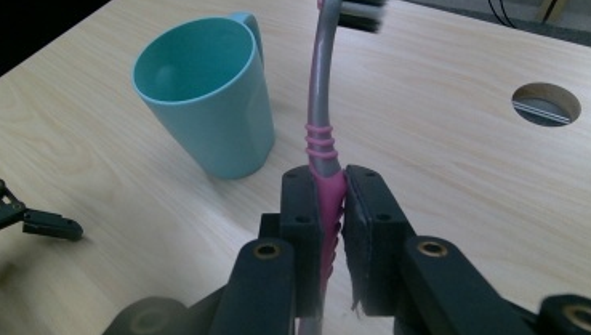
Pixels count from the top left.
Query: Between the spot at column 160, row 181 and the spot at column 588, row 188, how far is it? [centimeters]
Result: 33.1 centimeters
Query: Which of these is closer to the viewer: the spot at column 140, row 4 or the spot at column 497, row 263?
Result: The spot at column 497, row 263
Query: Work out how far the spot at column 191, row 239 is from the camera's viewpoint. [centimeters]
Result: 27.0 centimeters
Query: Find the distance between the spot at column 497, row 263 and the spot at column 140, row 4. [centimeters]
Result: 52.4 centimeters
Query: Quick one: depth of the spot at column 160, row 181? [centimeters]
Result: 30.6 centimeters
Query: Distance between the spot at column 473, row 40 and the spot at column 191, row 239 please
[centimeters]
Result: 32.1 centimeters
Query: Camera-to-spot at column 474, row 146 range? [centimeters]
Result: 27.6 centimeters
